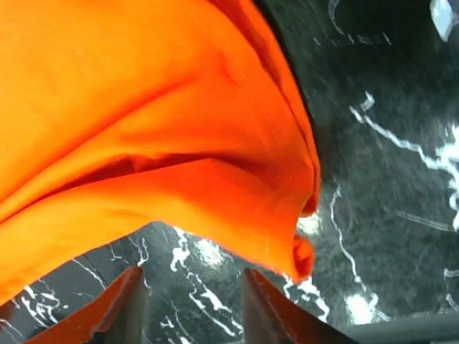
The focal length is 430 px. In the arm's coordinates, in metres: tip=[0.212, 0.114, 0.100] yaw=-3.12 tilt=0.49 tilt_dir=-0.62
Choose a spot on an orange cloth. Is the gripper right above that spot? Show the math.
Orange cloth: at (41, 104)
Spot straight below the gripper: (254, 184)
Offset right in the image ≈ -0.129 m
Offset up in the image ≈ 0.021 m
Image right, in the arm's axes = (cos(yaw), sin(yaw)) = (cos(-3.12), sin(-3.12)) = (-1.000, -0.022)
Image up, in the arm's axes = (-sin(yaw), cos(yaw)) = (0.022, -1.000)
Move = offset right × image right + offset up × image up = -0.129 × (-1.000, -0.022) + 0.021 × (0.022, -1.000) = (0.129, -0.018) m
Goal = tip + move = (0.212, 0.114) + (0.129, -0.018) = (0.341, 0.096) m
Length of the move = √(0.129² + (-0.018)²) = 0.130 m
Lined up (within 0.02 m)? 0.130 ≥ 0.02, so no
